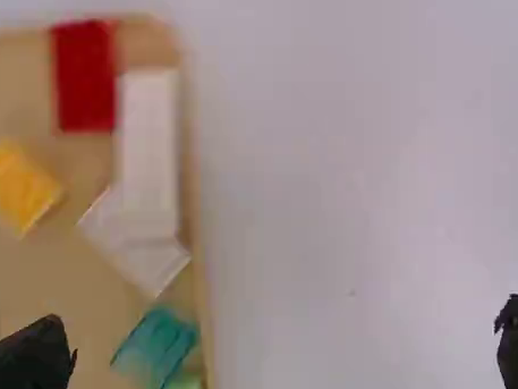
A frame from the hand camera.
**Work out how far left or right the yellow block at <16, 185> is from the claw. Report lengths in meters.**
0.154 meters left

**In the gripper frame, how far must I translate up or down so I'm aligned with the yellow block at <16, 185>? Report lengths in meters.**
0.043 meters down

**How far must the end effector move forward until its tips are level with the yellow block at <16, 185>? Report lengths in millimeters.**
155 millimeters

